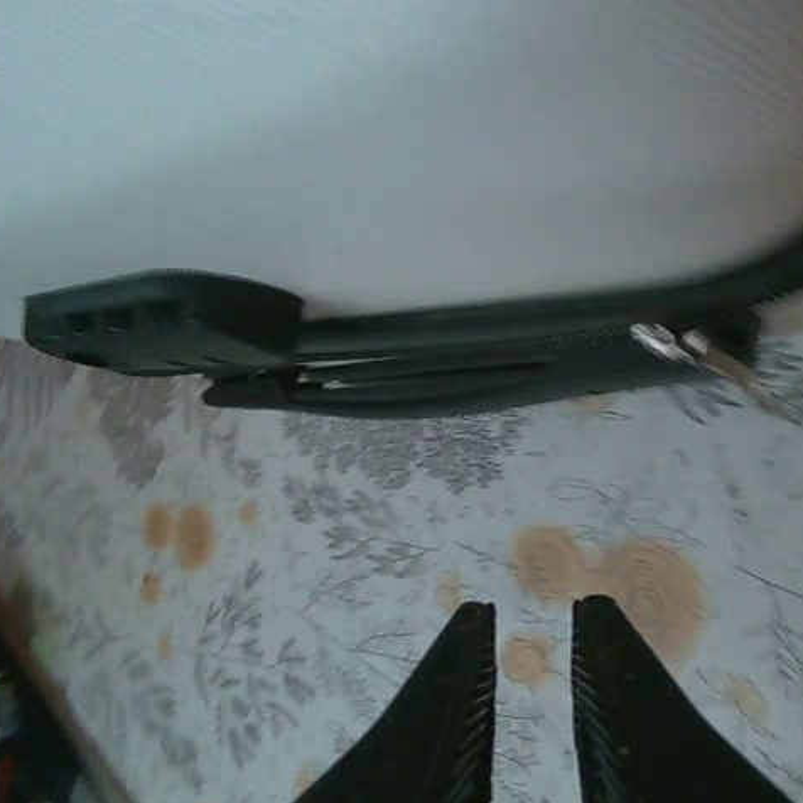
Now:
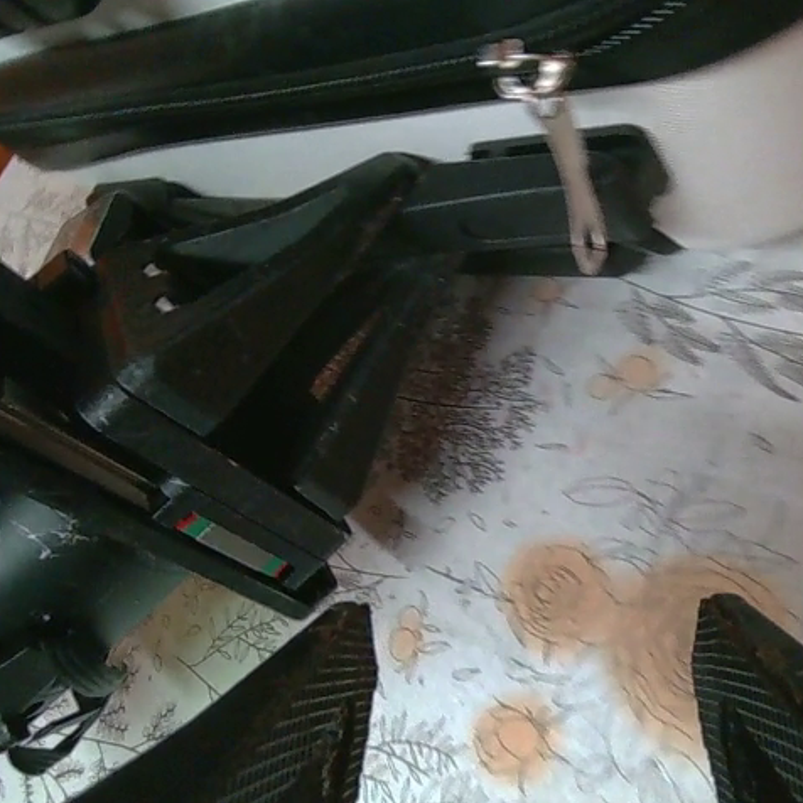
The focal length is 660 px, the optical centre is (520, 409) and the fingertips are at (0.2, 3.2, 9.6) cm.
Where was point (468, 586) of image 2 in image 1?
[485, 556]
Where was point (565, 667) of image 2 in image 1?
[556, 613]
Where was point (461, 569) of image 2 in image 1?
[479, 544]
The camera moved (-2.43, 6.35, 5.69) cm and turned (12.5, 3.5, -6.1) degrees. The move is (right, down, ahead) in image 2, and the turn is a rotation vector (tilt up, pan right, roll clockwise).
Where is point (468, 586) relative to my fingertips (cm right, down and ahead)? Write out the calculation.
Match in image 1: (485, 556)
Lens distortion: small
Without the rotation = (485, 556) rotated by (-12.5, -3.5, 6.1) degrees = (415, 711)
Parallax in y = 711 − 586 = 125 px
Pixels from centre = 711 − 409 = 302 px
Depth = (focal length × move down − pixels from centre × move ahead) / parallax = (660 × 6.35 − 302 × 5.69) / 125 = (4191 − 1718.38) / 125 = 2472.62 / 125 = 19.8 cm
Right of the camera = (x − centre x) × depth / focal length = (468 − 520) × 19.8 / 660 = -1.6 cm
Down from the camera = (y − centre y) × depth / focal length = (586 − 409) × 19.8 / 660 = 5.3 cm
From the fingertips = (right, down, depth) − fingertips = (-1.6, 5.3, 19.8) − (0.2, 3.2, 9.6) = (-1.8, 2.1, 10.2) cm
Would the fingertips close on that exact spot? no
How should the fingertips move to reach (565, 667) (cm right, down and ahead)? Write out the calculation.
Match in image 1: (556, 613)
Lens distortion: small
Without the rotation = (556, 613) rotated by (-12.5, -3.5, 6.1) degrees = (485, 786)
Parallax in y = 786 − 667 = 119 px
Pixels from centre = 786 − 409 = 377 px
Depth = (focal length × move down − pixels from centre × move ahead) / parallax = (660 × 6.35 − 377 × 5.69) / 119 = (4191 − 2145.13) / 119 = 2045.87 / 119 = 17.2 cm
Right of the camera = (x − centre x) × depth / focal length = (565 − 520) × 17.2 / 660 = 1.2 cm
Down from the camera = (y − centre y) × depth / focal length = (667 − 409) × 17.2 / 660 = 6.7 cm
From the fingertips = (right, down, depth) − fingertips = (1.2, 6.7, 17.2) − (0.2, 3.2, 9.6) = (1.0, 3.5, 7.6) cm
Would the fingertips close on that exact spot? no
